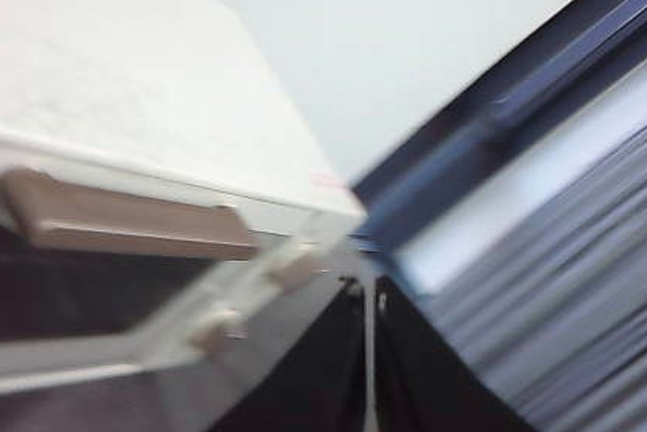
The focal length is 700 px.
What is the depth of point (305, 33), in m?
1.145
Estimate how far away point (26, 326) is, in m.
0.367
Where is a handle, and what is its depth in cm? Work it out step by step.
Position in the image: (120, 218)
Opposite edges: (118, 254), (130, 195)
Size in pixels = √((130 - 118)² + (254 - 195)²) = 60 px
Actual size ≈ 2.5 cm
Depth = focal length × actual size / size in pixels = 700 × 2.5 / 60 = 29.2 cm
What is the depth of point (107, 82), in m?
0.301
